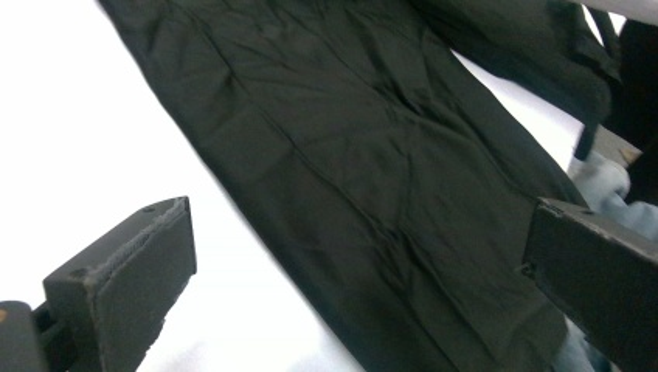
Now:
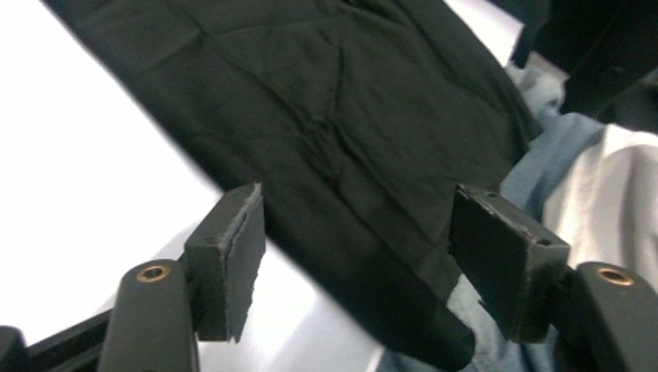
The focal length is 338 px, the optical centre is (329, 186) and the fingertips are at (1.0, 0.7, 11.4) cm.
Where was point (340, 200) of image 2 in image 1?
[409, 313]
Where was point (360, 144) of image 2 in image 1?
[427, 254]
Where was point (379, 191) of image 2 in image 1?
[445, 303]
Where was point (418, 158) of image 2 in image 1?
[481, 269]
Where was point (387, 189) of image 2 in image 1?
[452, 301]
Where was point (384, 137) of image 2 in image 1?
[448, 246]
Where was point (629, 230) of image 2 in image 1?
out of view
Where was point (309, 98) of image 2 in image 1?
[382, 207]
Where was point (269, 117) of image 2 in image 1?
[347, 226]
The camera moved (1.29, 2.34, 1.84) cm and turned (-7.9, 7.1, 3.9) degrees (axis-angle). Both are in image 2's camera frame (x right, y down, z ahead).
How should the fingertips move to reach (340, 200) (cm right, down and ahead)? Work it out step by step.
In image 1: (409, 313)
Lens distortion: small
With the camera's turn undone = (409, 313) rotated by (7.9, -7.1, -3.9) degrees = (370, 256)
Parallax in y = 256 − 200 = 56 px
Pixels from centre = 256 − 186 = 70 px
Depth = (focal length × move down − pixels from centre × move ahead) / parallax = (338 × 2.34 − 70 × 1.84) / 56 = (790.92 − 128.8) / 56 = 662.12 / 56 = 11.8 cm
Right of the camera = (x − centre x) × depth / focal length = (340 − 329) × 11.8 / 338 = 0.4 cm
Down from the camera = (y − centre y) × depth / focal length = (200 − 186) × 11.8 / 338 = 0.5 cm
From the fingertips = (right, down, depth) − fingertips = (0.4, 0.5, 11.8) − (1.0, 0.7, 11.4) = (-0.6, -0.2, 0.4) cm
Would the fingertips close on that exact spot? maybe
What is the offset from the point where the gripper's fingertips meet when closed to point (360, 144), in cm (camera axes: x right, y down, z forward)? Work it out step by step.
In image 1: (427, 254)
Lens distortion: small
With the camera's turn undone = (427, 254) rotated by (7.9, -7.1, -3.9) degrees = (384, 200)
Parallax in y = 200 − 144 = 56 px
Pixels from centre = 200 − 186 = 14 px
Depth = (focal length × move down − pixels from centre × move ahead) / parallax = (338 × 2.34 − 14 × 1.84) / 56 = (790.92 − 25.76) / 56 = 765.16 / 56 = 13.7 cm
Right of the camera = (x − centre x) × depth / focal length = (360 − 329) × 13.7 / 338 = 1.3 cm
Down from the camera = (y − centre y) × depth / focal length = (144 − 186) × 13.7 / 338 = -1.7 cm
From the fingertips = (right, down, depth) − fingertips = (1.3, -1.7, 13.7) − (1.0, 0.7, 11.4) = (0.3, -2.4, 2.3) cm
Would the fingertips close on that exact spot? no
